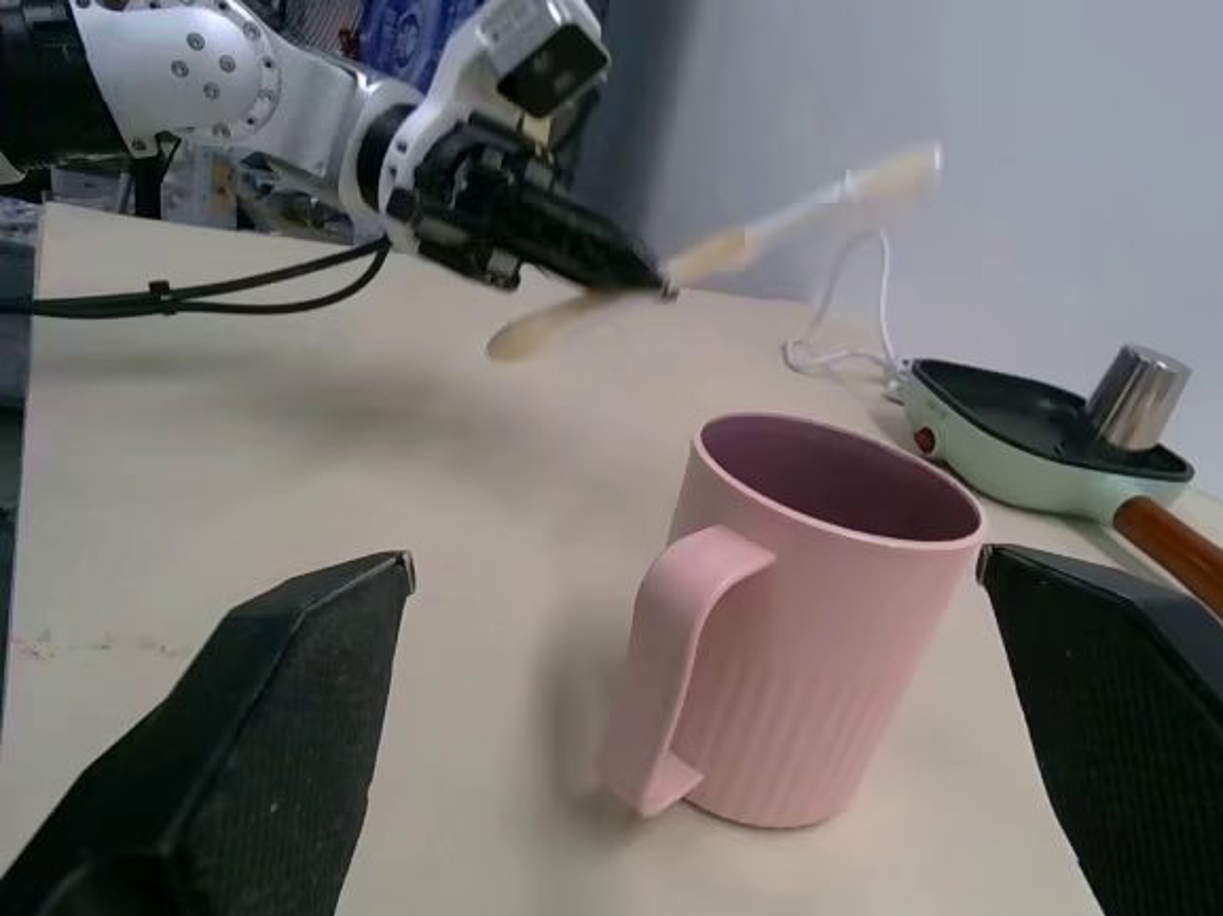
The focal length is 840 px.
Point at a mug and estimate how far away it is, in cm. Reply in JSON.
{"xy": [796, 627], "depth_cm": 20.2}
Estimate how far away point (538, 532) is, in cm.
35.4
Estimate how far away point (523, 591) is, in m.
0.314
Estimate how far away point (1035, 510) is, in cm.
54.0
